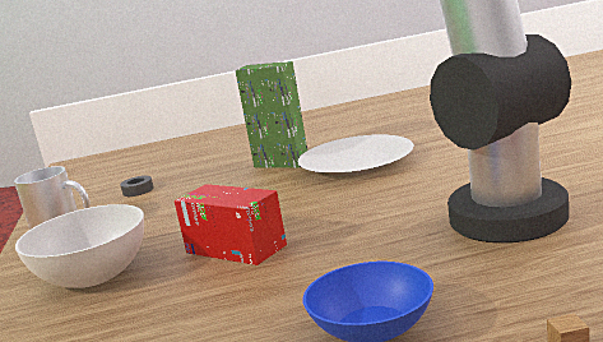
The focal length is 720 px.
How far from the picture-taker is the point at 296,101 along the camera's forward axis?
4.091 feet

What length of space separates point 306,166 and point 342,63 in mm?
509

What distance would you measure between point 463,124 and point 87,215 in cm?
53.2

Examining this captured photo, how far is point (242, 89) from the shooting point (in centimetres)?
125.3

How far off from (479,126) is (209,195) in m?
0.356

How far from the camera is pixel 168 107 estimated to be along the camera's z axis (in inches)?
63.06

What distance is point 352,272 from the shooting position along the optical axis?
76.3 cm

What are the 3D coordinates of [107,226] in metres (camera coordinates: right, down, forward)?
(-0.274, 0.078, 1.015)

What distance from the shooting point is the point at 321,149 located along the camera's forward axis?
1.284 meters

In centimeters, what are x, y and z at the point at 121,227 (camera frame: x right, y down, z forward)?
(-25.2, 7.9, 100.7)

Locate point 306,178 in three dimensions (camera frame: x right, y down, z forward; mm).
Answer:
(9, 12, 1199)

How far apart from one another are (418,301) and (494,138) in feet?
0.710

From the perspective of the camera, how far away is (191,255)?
966 mm

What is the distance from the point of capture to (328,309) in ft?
2.414

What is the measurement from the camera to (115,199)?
1.259 m

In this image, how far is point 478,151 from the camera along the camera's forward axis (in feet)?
2.815
